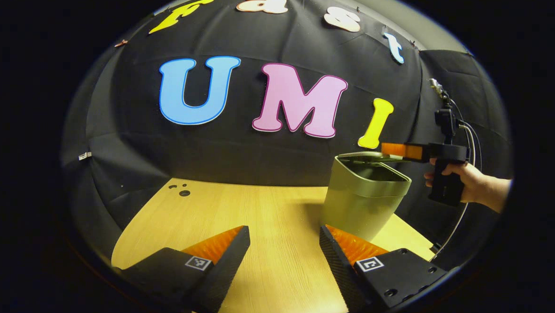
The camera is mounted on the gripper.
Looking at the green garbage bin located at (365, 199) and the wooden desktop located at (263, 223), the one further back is the wooden desktop.
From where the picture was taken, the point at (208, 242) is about ten centimetres away.
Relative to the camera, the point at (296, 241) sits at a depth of thirty-nine centimetres.
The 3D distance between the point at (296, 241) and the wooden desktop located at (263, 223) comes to thirteen centimetres.
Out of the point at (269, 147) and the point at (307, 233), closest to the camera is the point at (307, 233).
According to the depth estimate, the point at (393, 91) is fifty-three centimetres from the camera.
